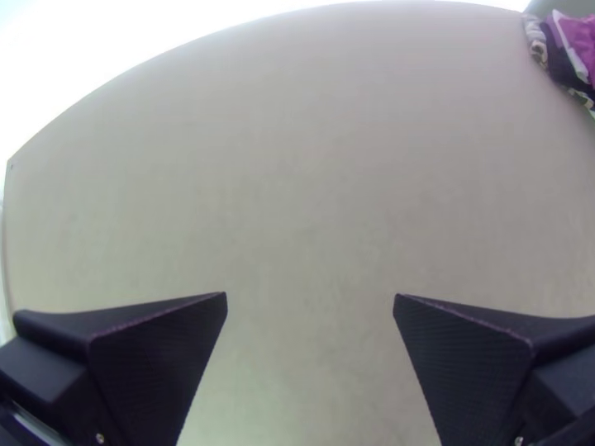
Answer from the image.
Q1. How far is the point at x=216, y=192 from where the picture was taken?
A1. 260 mm

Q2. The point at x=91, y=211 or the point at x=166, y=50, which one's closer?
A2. The point at x=91, y=211

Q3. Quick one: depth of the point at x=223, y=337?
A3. 228 mm

